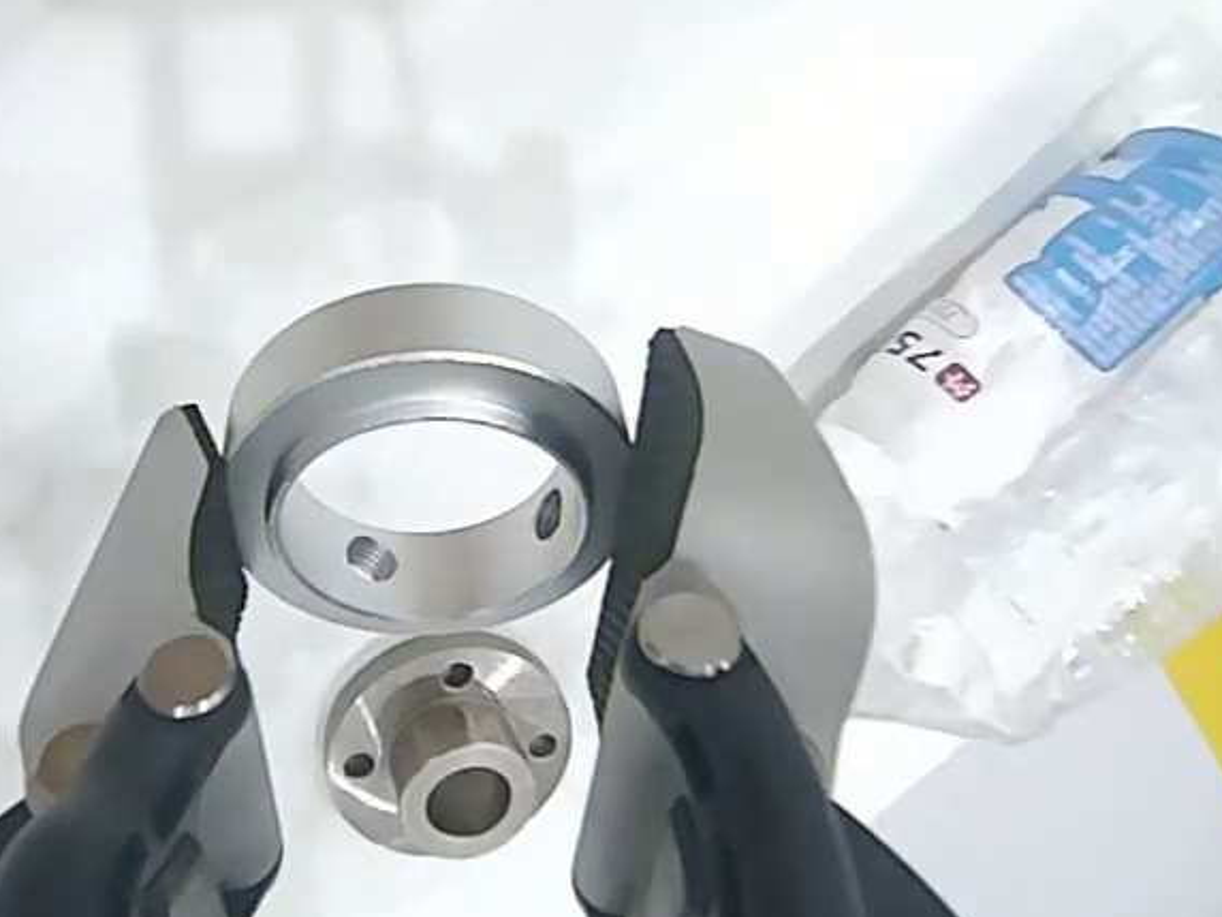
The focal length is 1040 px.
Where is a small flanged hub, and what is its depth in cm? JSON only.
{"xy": [441, 751], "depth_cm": 20.7}
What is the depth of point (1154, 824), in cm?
125.1
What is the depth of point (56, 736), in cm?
8.5
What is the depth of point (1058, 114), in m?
0.213
